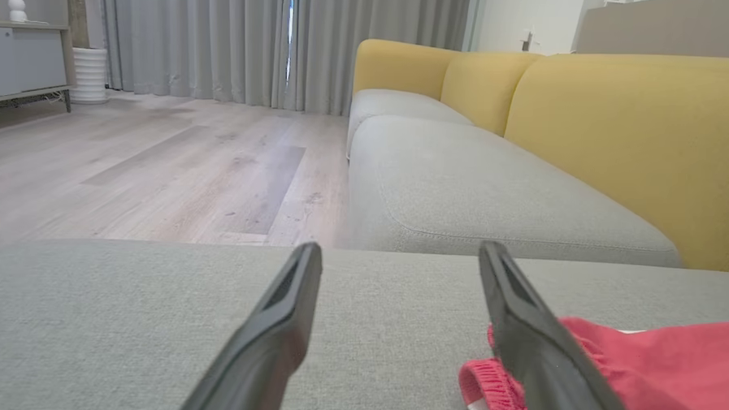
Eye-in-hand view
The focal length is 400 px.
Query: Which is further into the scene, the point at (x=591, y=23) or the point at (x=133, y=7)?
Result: the point at (x=133, y=7)
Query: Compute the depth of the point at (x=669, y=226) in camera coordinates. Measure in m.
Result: 0.73m
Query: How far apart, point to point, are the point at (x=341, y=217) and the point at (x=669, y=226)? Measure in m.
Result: 0.99m
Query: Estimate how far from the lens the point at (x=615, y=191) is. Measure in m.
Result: 0.89m
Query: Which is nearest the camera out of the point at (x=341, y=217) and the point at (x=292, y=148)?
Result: the point at (x=341, y=217)
